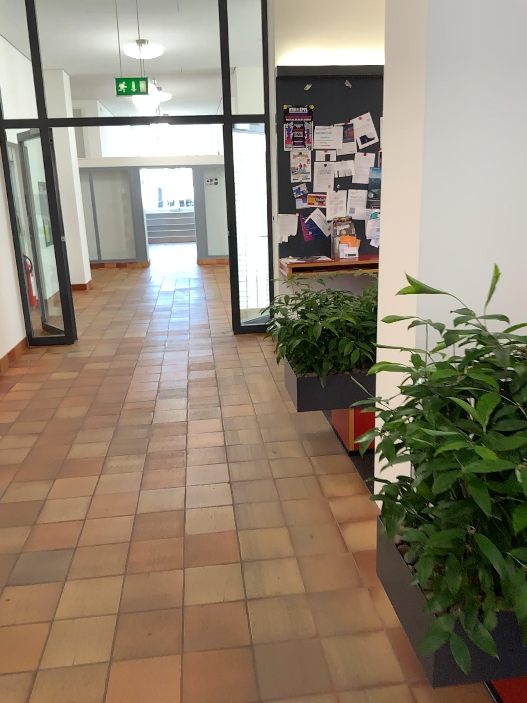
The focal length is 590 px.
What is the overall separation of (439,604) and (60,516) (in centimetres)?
213

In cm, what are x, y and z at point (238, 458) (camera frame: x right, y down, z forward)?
(-14, 71, 361)

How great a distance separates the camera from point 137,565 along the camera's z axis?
2594 mm

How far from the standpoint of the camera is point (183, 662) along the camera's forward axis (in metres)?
2.06

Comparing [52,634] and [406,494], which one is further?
[52,634]

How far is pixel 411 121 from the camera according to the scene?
2.31 meters

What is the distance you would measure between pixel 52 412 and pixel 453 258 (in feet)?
10.8

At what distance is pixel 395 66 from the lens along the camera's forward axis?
90.5 inches

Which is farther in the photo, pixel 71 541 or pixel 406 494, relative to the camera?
pixel 71 541

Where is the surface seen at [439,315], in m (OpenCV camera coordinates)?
(0.62, -0.10, 2.05)

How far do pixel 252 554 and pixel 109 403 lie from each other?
230 cm

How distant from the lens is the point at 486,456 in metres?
1.35

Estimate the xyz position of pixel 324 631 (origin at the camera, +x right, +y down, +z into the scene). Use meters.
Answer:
(0.23, 1.07, 2.18)

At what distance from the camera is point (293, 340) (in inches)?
136

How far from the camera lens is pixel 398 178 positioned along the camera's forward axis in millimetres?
2410

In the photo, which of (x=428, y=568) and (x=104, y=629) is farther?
(x=104, y=629)

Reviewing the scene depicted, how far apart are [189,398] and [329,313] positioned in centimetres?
176

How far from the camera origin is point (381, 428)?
1822 mm

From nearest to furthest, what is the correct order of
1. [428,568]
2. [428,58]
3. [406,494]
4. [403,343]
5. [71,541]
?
[428,568]
[406,494]
[403,343]
[428,58]
[71,541]

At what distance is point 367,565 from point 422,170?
1.68m

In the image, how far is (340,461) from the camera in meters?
3.49

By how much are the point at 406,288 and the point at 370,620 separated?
1.34m

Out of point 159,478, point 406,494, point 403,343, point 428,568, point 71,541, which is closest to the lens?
point 428,568
